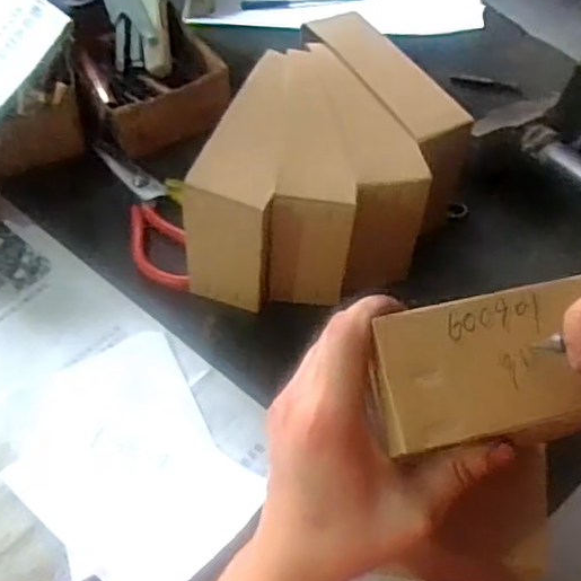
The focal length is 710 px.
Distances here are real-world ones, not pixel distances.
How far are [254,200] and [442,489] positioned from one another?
9.47 inches

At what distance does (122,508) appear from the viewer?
18.36 inches

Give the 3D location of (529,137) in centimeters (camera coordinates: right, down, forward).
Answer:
(21.2, -13.3, 61.2)

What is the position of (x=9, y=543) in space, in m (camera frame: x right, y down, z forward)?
(-0.177, 0.164, 0.467)

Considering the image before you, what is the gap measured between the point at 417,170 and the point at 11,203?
36.5 cm

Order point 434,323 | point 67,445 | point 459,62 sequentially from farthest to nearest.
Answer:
point 459,62, point 67,445, point 434,323

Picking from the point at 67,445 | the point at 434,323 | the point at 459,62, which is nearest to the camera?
the point at 434,323

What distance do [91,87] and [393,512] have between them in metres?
0.54

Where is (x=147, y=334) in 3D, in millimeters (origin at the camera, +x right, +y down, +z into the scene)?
(-106, 36, 559)

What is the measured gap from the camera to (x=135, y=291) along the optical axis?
587 millimetres

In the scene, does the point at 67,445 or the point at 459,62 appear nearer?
the point at 67,445

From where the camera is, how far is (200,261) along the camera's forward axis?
525 mm

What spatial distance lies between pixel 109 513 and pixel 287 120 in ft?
0.95

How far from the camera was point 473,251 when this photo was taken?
60.6cm

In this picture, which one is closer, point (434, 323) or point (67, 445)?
point (434, 323)

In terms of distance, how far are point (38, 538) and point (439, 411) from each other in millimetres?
312

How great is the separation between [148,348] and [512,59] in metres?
0.48

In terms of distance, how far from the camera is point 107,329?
562 mm

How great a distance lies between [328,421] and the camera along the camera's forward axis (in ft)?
0.93

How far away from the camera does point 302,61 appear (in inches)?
21.32

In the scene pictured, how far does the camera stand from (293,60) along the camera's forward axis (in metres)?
0.54

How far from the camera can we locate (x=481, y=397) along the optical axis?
27.6 centimetres
